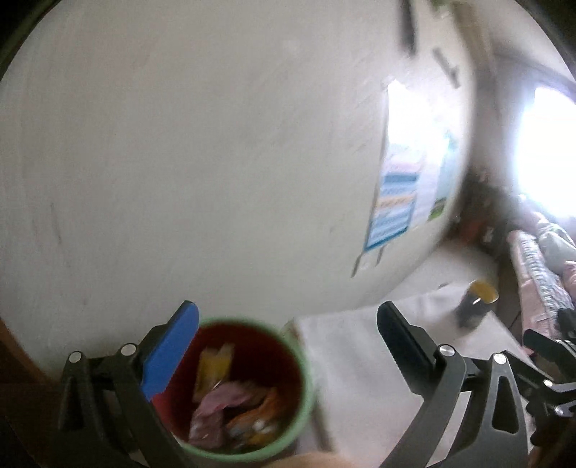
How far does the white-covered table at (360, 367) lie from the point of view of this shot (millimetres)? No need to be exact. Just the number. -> 294
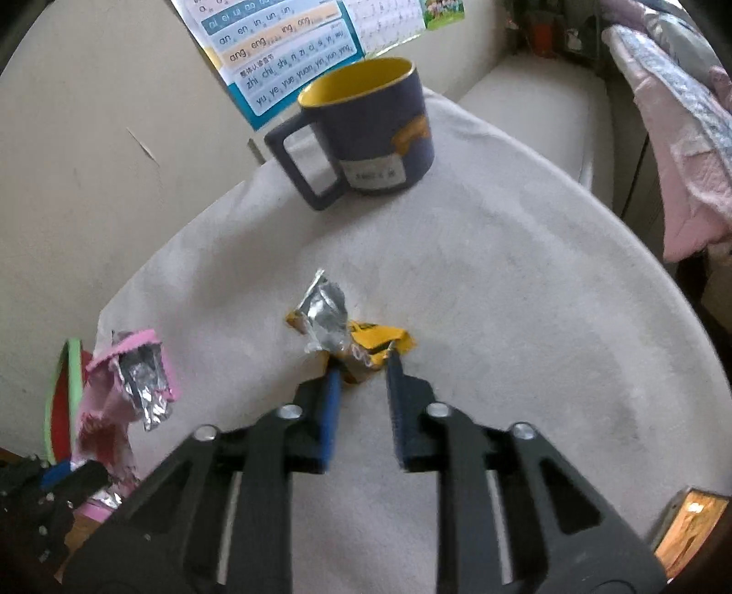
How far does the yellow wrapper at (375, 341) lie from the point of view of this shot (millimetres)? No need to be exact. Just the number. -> 132
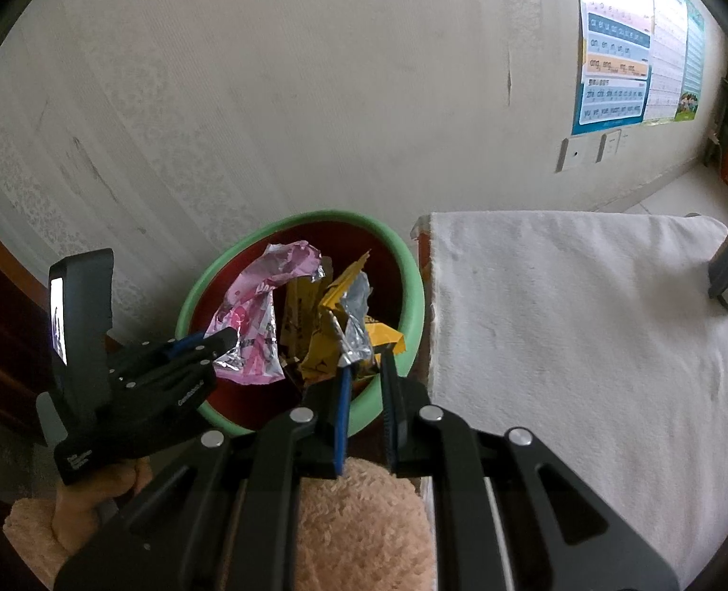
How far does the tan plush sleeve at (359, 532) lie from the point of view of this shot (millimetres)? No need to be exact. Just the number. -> 102
